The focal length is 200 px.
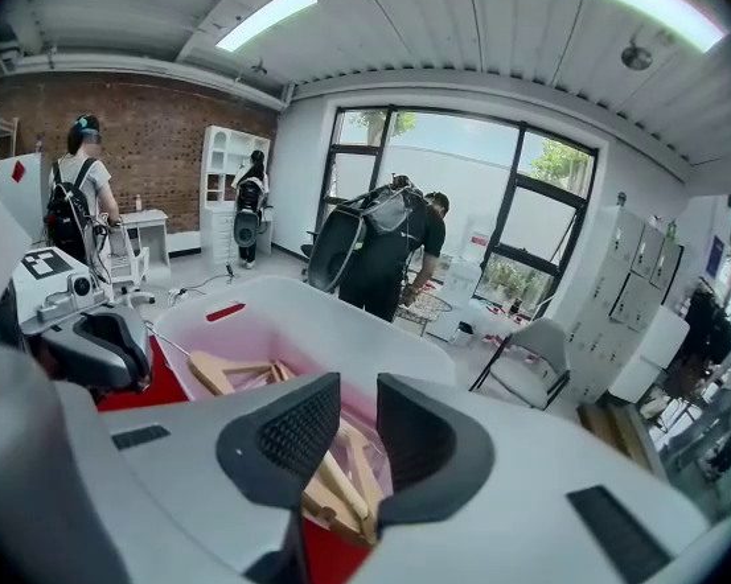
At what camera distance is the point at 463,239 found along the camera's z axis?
184.1 cm

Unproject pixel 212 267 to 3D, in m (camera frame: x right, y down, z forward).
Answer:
(-2.250, -0.333, 2.497)

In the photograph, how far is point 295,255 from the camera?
3556mm

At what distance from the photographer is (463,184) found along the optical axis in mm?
2215

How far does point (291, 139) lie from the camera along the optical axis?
111.21 inches

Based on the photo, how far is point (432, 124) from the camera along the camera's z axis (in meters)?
2.112

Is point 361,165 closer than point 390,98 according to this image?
No

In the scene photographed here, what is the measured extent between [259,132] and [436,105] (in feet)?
9.635

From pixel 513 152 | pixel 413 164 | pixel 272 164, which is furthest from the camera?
pixel 272 164

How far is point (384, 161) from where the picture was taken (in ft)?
8.487

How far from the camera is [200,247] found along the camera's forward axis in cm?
276.8

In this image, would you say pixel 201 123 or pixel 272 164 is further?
pixel 272 164

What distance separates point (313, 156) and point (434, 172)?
6.188ft

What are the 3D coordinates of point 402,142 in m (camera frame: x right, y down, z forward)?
(0.537, -2.098, 2.377)

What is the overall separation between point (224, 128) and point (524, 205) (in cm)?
418.4

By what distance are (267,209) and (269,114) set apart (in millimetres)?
1801

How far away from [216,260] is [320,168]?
7.282 feet

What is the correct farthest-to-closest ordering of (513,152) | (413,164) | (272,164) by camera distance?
(272,164) → (413,164) → (513,152)

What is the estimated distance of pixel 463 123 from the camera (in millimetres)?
1935

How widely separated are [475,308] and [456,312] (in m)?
0.319

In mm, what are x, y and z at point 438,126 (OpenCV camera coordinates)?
(984, -2174, 2088)

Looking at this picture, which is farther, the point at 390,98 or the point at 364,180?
the point at 364,180

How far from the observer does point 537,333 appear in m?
1.228
